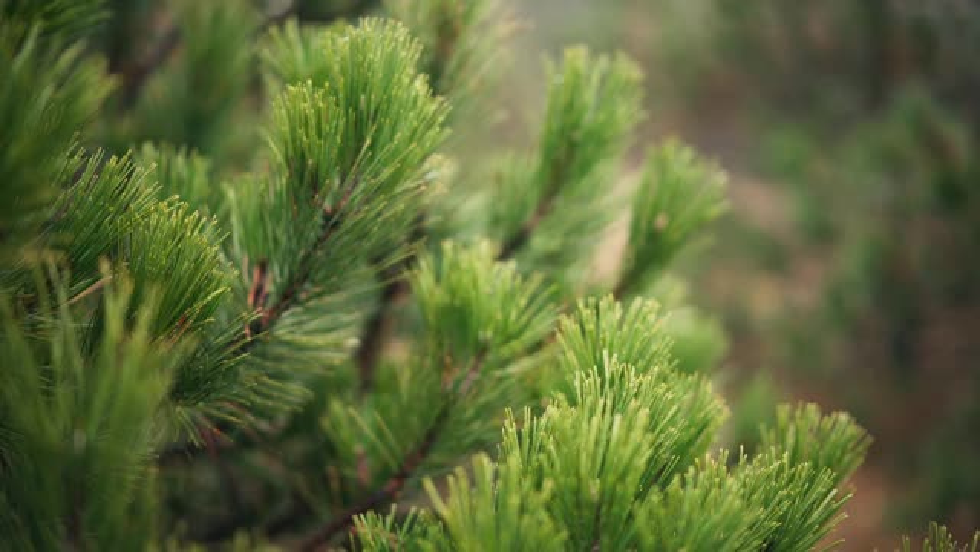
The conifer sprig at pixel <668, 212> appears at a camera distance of 807 mm.
